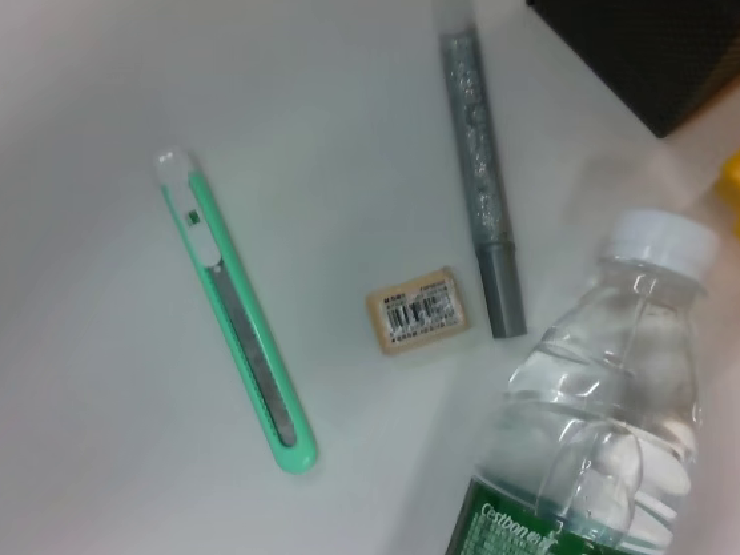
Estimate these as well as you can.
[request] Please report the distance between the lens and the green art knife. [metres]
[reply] 0.295 m.
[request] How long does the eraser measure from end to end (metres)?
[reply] 0.032 m.
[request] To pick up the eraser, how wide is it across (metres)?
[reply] 0.023 m.
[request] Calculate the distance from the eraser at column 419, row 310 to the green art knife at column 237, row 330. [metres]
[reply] 0.068 m.
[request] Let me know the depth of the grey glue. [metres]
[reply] 0.282 m.
